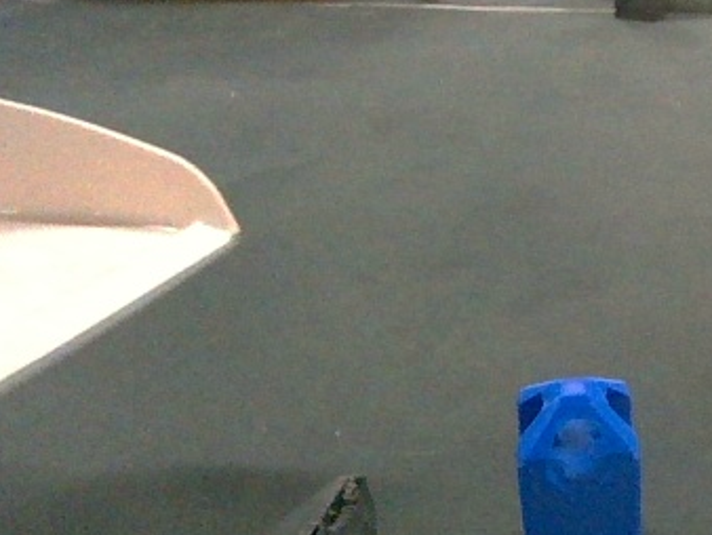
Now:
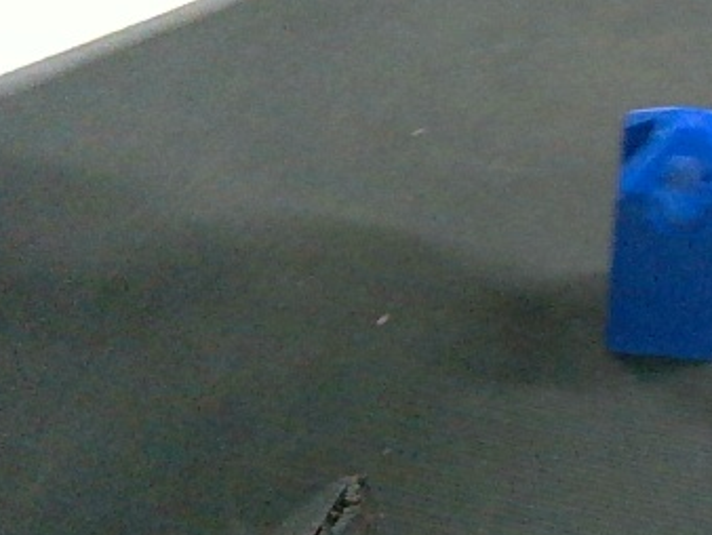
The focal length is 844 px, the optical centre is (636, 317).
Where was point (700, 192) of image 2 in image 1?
[592, 449]
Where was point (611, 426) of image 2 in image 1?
out of view
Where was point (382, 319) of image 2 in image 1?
out of view
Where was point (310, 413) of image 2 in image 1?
out of view
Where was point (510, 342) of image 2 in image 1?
out of view
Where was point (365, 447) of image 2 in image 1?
out of view
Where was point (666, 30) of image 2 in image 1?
[555, 305]
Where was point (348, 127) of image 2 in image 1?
[269, 439]
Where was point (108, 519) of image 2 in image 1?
out of view
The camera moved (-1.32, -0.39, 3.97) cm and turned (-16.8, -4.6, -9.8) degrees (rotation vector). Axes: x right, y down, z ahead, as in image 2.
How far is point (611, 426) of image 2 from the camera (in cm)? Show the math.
In image 1: out of view, so can't triangulate
Estimated depth ≈ 31.5 cm
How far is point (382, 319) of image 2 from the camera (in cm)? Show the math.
In image 1: out of view, so can't triangulate
Estimated depth ≈ 34.4 cm
